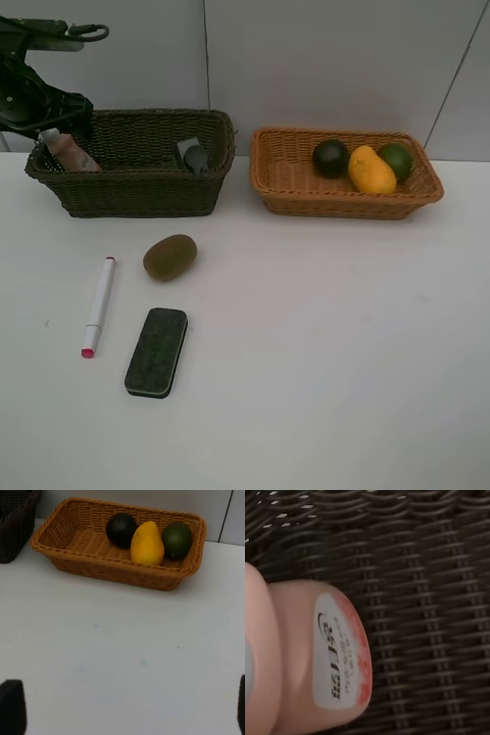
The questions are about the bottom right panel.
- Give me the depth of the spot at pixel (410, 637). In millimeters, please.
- 250 millimeters
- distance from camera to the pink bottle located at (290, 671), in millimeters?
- 165 millimeters
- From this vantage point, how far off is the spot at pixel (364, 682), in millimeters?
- 214 millimeters
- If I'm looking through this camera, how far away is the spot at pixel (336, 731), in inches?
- 9.5 inches
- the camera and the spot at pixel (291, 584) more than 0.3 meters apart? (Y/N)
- N
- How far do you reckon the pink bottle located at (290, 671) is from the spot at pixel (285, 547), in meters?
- 0.099 meters
